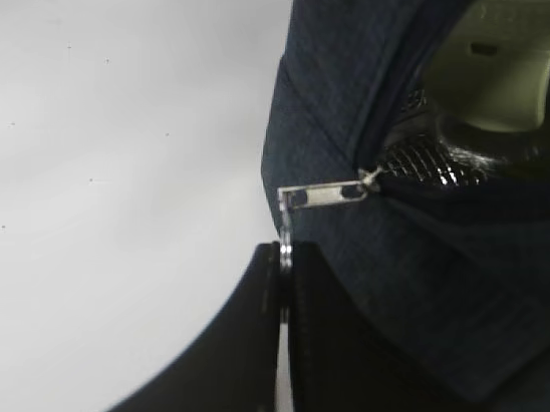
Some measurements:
The lunch box at x=499, y=68 or the point at x=109, y=385: which one is farther away from the camera? point at x=109, y=385
Now determine: the point at x=71, y=71 or the point at x=185, y=213, which is farther from the camera? point at x=71, y=71
Between the point at x=355, y=401 and the point at x=185, y=330, which is at greater depth? point at x=185, y=330
please estimate depth for the point at x=205, y=373
Measure in cm. Number only. 7.1
What is the depth value of the point at x=334, y=352? Measure in cm. Number only. 7.6
how far away is the point at x=71, y=71 from the lunch box at x=499, y=68
Measure in cm. Number only. 20.8
How far is the point at x=185, y=330 located from the point at x=355, y=401? Measure in cm. Number only. 14.3
Judging from the image, how far is the point at x=185, y=213 from the point at x=334, y=352? Measure in cm. Number only. 15.4
